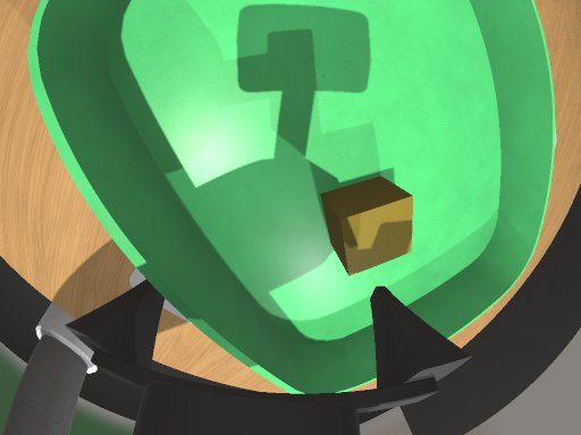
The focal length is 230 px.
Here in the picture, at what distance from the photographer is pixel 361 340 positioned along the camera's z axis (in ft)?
0.597

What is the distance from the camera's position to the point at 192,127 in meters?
0.098

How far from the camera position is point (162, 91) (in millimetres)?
87

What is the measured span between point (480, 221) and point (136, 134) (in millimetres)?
260

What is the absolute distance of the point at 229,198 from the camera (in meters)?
0.117

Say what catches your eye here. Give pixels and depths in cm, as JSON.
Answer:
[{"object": "bin", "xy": [291, 124], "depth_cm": 10.5}, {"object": "block", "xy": [369, 223], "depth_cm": 10.0}]

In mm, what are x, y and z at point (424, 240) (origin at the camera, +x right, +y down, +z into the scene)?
(102, 18, 155)

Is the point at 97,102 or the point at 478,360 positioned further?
the point at 478,360

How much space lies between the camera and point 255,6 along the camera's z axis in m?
0.076

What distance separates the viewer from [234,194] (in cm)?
11.7

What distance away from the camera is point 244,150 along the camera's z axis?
10.8 centimetres

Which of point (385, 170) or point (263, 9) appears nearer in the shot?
point (263, 9)

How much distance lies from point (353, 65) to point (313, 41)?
2.3cm

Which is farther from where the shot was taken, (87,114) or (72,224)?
(72,224)

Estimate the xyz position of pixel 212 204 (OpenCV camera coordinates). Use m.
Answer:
(-0.041, -0.007, 0.117)

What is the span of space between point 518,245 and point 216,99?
0.865 ft

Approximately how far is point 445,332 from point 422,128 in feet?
0.531

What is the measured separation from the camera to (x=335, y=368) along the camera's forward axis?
6.56 inches
